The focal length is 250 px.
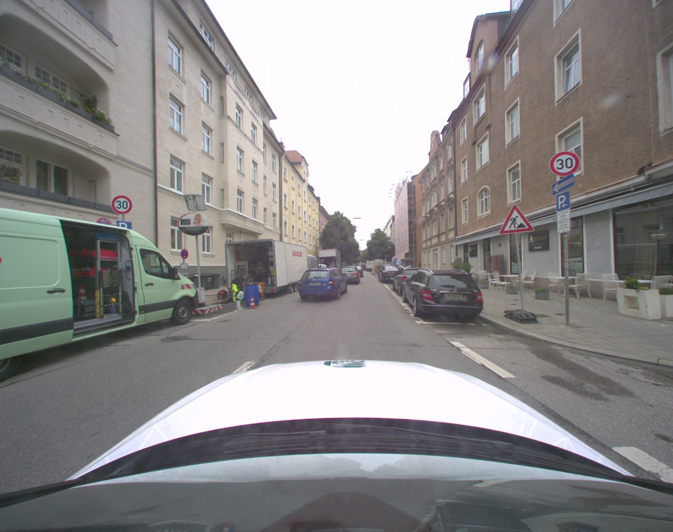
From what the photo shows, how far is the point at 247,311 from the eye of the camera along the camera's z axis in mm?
8998

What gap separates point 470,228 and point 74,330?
2201 centimetres

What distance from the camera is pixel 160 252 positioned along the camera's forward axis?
6583 mm

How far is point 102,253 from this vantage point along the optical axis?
5.46m

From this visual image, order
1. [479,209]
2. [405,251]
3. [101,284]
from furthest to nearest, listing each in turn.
1. [405,251]
2. [479,209]
3. [101,284]

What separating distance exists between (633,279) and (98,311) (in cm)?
1426

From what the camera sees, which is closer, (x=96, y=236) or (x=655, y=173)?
(x=96, y=236)

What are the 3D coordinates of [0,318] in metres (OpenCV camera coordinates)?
(-4.84, 0.76, 3.57)

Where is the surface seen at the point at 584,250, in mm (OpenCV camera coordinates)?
(9176, -541, 9513)

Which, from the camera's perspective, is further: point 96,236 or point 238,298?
point 238,298

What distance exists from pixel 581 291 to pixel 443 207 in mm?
18752

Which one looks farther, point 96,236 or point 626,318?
point 626,318

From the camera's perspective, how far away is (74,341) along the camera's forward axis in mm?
4651

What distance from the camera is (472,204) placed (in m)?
19.7

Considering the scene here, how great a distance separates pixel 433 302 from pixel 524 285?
9628 mm

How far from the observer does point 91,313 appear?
18.1 feet

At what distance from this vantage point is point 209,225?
29.8 ft

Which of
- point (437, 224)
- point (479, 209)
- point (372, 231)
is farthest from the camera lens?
point (372, 231)

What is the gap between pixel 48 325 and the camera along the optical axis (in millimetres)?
4068

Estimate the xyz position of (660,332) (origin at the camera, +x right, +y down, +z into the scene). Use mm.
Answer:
(6381, 1334, 5040)

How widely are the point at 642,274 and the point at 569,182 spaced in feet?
17.5

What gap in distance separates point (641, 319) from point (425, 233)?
30441mm

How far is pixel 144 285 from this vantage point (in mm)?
5996
